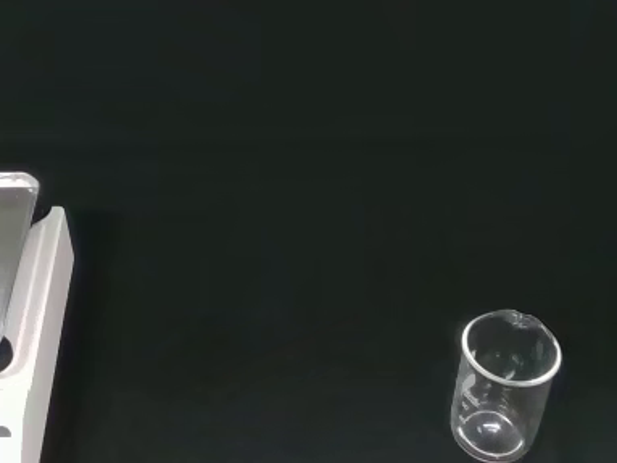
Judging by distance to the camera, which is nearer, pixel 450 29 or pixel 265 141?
pixel 265 141

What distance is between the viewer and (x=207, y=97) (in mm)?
840

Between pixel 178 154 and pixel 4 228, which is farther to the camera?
pixel 178 154

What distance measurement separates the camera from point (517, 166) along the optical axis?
0.781 m

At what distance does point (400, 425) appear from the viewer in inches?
23.76

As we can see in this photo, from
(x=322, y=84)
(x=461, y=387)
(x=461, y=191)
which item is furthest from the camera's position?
(x=322, y=84)

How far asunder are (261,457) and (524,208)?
11.40 inches

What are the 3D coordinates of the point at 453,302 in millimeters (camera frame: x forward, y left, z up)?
(675, -98, -48)

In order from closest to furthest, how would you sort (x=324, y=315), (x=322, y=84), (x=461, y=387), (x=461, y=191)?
(x=461, y=387) → (x=324, y=315) → (x=461, y=191) → (x=322, y=84)

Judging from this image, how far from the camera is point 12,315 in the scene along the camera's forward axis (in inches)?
22.83

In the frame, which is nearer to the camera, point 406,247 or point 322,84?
point 406,247

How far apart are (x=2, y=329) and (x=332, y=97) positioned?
38.4 cm

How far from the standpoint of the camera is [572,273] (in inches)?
27.49

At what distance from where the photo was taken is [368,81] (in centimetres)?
86.2

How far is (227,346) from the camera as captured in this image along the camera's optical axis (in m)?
0.643

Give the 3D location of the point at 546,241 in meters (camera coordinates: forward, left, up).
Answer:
(0.722, -0.172, -0.007)

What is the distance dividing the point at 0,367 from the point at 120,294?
0.419 ft

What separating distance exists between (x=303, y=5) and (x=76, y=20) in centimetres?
22.0

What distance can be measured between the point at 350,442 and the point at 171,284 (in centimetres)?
17.3

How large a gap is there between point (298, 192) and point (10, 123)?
0.835 feet

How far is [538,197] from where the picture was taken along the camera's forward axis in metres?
0.755

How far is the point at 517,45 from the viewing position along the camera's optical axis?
0.907 metres

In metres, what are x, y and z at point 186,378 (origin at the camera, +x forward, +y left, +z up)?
(0.624, 0.077, -0.093)
